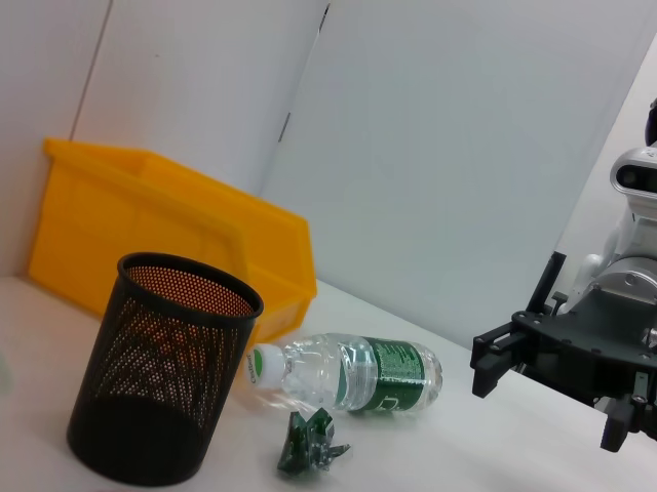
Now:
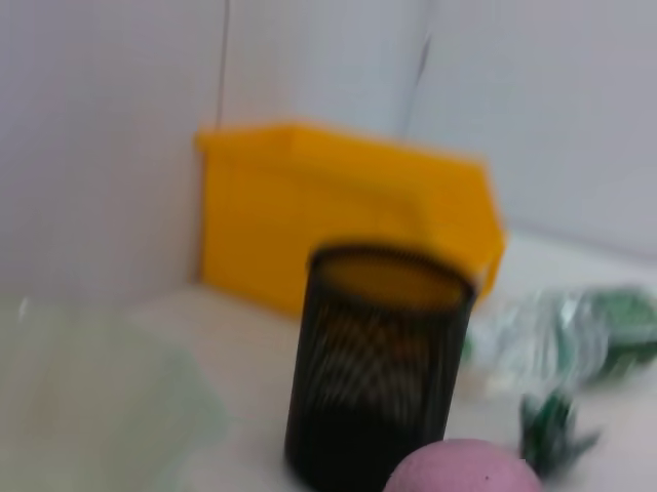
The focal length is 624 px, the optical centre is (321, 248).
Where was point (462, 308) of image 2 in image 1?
[247, 321]
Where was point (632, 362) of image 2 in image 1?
[397, 402]
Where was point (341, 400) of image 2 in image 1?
[126, 388]
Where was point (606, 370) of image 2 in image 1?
[375, 405]
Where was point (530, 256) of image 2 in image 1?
[345, 308]
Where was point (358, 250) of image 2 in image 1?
[171, 265]
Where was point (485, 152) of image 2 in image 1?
[325, 211]
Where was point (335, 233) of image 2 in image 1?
[162, 252]
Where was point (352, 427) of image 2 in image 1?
[132, 414]
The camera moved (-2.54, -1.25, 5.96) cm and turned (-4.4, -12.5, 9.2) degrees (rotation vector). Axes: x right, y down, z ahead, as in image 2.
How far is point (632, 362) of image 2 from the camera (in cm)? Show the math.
Match in image 1: (397, 402)
Lens distortion: small
With the camera's turn undone = (397, 402) rotated by (4.4, 12.5, -9.2) degrees = (560, 333)
Shift in x = 560 - 632 = -72 px
Pixels from centre = 560 - 321 = 239 px
Depth = (focal length * move right - pixels from centre * move ahead) / shift = (624 * (-2.54) - 239 * 5.96) / (-72) = (-1584.96 - 1424.44) / (-72) = -3009.4 / (-72) = 41.8 cm
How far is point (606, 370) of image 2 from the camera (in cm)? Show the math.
Match in image 1: (375, 405)
Lens distortion: small
With the camera's turn undone = (375, 405) rotated by (4.4, 12.5, -9.2) degrees = (536, 339)
Shift in x = 536 - 606 = -70 px
Pixels from centre = 536 - 321 = 215 px
Depth = (focal length * move right - pixels from centre * move ahead) / shift = (624 * (-2.54) - 215 * 5.96) / (-70) = (-1584.96 - 1281.4) / (-70) = -2866.36 / (-70) = 40.9 cm
